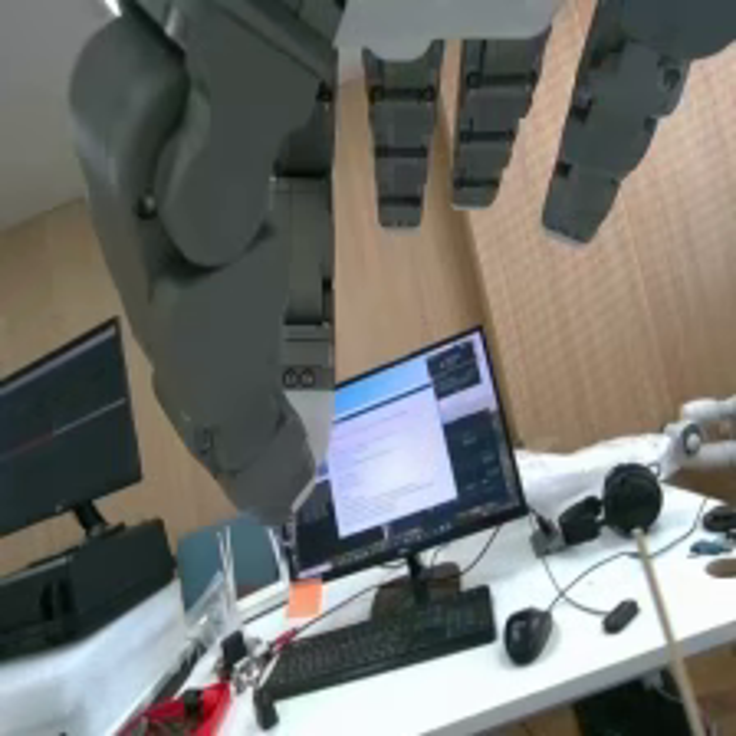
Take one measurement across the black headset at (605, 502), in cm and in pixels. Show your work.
Actual size ≈ 18.5 cm
Edge pixels: (566, 511), (659, 492)
Apparent size = √((659 - 566)² + (511 - 492)²) = 95 px
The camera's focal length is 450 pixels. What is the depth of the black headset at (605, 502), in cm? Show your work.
Distance = focal length · actual size / apparent size = 450 · 18.5 / 95 = 87.6 cm
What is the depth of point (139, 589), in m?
1.11
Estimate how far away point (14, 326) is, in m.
2.80
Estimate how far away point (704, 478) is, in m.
2.45
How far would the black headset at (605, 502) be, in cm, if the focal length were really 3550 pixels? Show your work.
Distance = focal length · actual size / apparent size = 3550 · 18.5 / 95 = 691.3 cm
